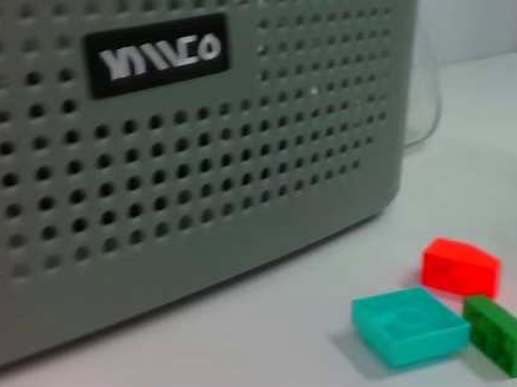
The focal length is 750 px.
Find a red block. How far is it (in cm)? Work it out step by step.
Location: (456, 268)
Edges: (423, 259), (497, 277)
Size in the image = sqrt((497 - 423)^2 + (277 - 259)^2) = 76 px
Real size: about 3.2 cm
Distance = focal length * real size / size in the image = 750 * 3.2 / 76 = 31.6 cm
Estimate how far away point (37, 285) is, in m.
0.245
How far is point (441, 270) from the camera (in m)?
0.320
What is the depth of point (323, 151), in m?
0.334
